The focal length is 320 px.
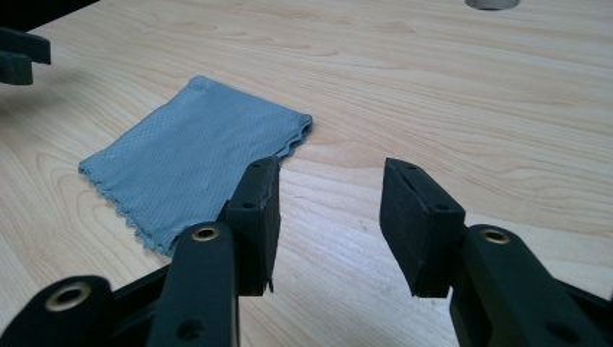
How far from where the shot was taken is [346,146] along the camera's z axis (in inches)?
8.07

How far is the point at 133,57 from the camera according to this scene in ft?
1.134

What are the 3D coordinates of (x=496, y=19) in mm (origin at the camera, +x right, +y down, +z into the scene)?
(178, -144, 291)

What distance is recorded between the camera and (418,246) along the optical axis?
7.3 cm

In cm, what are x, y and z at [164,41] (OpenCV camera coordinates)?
(-16.4, -15.3, 36.2)

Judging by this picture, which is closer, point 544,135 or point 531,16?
point 544,135

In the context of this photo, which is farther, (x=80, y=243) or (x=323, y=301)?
(x=80, y=243)

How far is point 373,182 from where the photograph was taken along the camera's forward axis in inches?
7.16

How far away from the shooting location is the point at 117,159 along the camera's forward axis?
0.730 ft

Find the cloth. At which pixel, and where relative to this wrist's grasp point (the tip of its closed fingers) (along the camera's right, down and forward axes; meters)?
(188, 153), offset (-0.089, -0.020, 0.104)

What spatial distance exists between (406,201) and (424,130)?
0.460 feet

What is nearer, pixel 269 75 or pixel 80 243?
pixel 80 243

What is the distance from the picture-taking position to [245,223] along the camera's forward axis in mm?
74

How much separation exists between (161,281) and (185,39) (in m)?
0.355

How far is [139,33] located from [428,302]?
0.430 meters

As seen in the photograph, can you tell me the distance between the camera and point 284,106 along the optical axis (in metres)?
0.234

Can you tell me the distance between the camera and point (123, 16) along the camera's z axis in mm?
441

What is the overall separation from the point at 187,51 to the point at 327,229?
272 mm
